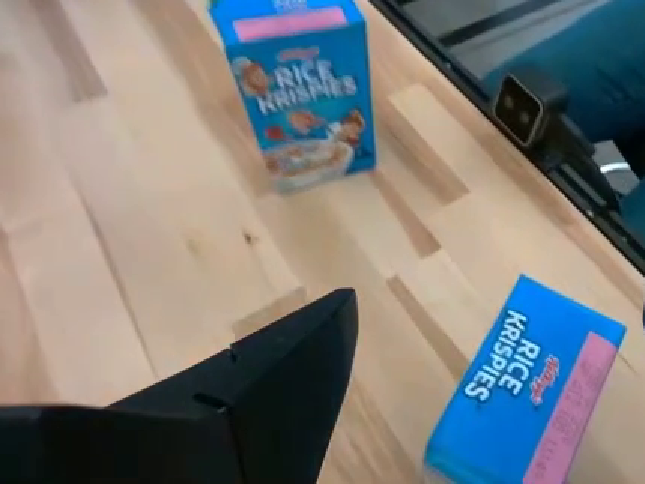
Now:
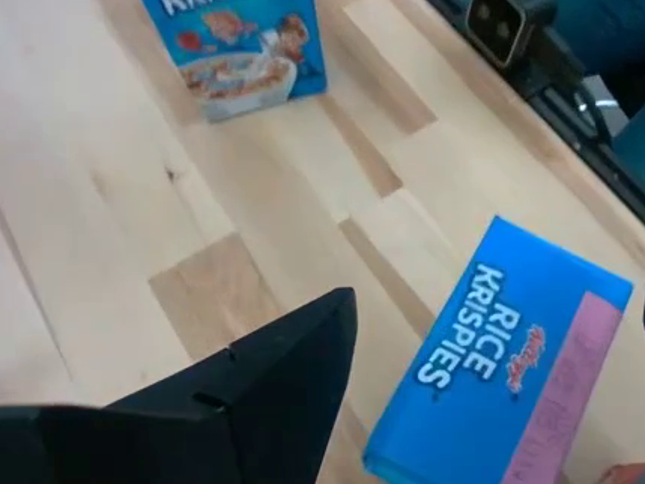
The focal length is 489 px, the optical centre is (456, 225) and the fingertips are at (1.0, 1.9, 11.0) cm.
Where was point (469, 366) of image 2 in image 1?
[502, 385]
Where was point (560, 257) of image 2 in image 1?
[571, 306]
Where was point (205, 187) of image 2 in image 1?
[276, 249]
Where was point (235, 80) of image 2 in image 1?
[304, 161]
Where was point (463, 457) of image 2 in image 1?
[499, 451]
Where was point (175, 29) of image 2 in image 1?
[265, 125]
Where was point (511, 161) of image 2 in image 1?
[533, 226]
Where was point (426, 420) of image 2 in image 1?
[472, 423]
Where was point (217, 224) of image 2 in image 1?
[285, 280]
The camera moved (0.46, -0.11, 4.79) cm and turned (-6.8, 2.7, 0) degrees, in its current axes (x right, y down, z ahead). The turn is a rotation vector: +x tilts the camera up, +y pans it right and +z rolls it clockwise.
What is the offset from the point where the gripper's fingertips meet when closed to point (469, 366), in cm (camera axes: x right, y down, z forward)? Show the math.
In image 1: (502, 385)
Lens distortion: small
Corrected for the turn = (502, 385) rotated by (6.8, -2.7, 0) degrees = (478, 322)
Shift in y = 322 - 366 = -44 px
Pixels from centre = 322 - 225 = 97 px
Depth = (focal length * move down - pixels from centre * move ahead) / shift = (489 * (-0.11) - 97 * 4.79) / (-44) = (-53.79 - 464.63) / (-44) = -518.42 / (-44) = 11.8 cm
Right of the camera = (x - centre x) * depth / focal length = (469 - 456) * 11.8 / 489 = 0.3 cm
Down from the camera = (y - centre y) * depth / focal length = (366 - 225) * 11.8 / 489 = 3.4 cm
Offset = (right, down, depth) - fingertips = (0.3, 3.4, 11.8) - (1.0, 1.9, 11.0) = (-0.7, 1.5, 0.8) cm
Is that point where the fingertips would close? maybe
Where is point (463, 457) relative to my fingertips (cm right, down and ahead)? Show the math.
In image 1: (499, 451)
Lens distortion: small
Corrected for the turn = (499, 451) rotated by (6.8, -2.7, 0) degrees = (474, 383)
Shift in y = 383 - 457 = -74 px
Pixels from centre = 383 - 225 = 158 px
Depth = (focal length * move down - pixels from centre * move ahead) / shift = (489 * (-0.11) - 158 * 4.79) / (-74) = (-53.79 - 756.82) / (-74) = -810.61 / (-74) = 11.0 cm
Right of the camera = (x - centre x) * depth / focal length = (463 - 456) * 11.0 / 489 = 0.2 cm
Down from the camera = (y - centre y) * depth / focal length = (457 - 225) * 11.0 / 489 = 5.2 cm
Offset = (right, down, depth) - fingertips = (0.2, 5.2, 11.0) - (1.0, 1.9, 11.0) = (-0.8, 3.3, 0.0) cm
Is that point where the fingertips would close? no
